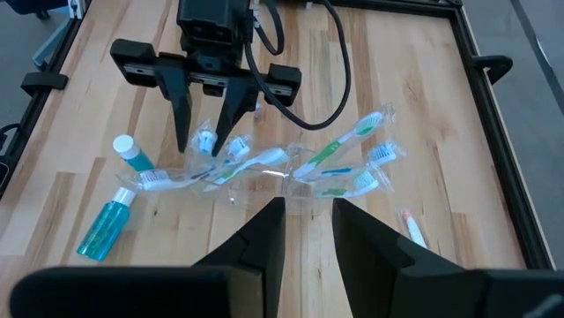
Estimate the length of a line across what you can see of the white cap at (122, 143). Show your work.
Actual size ≈ 2.9 cm
Edge pixels: (116, 137), (135, 155)
Size in the image = √((135 - 116)² + (155 - 137)²) = 26 px
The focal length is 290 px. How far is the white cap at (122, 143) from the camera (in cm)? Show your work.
Distance from the camera = focal length × actual size / size in the image = 290 × 2.9 / 26 = 32.3 cm
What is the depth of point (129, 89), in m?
0.46
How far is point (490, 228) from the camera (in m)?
0.42
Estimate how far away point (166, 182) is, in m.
0.24
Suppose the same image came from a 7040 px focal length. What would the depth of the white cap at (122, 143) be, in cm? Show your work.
Distance from the camera = focal length × actual size / size in the image = 7040 × 2.9 / 26 = 785.2 cm
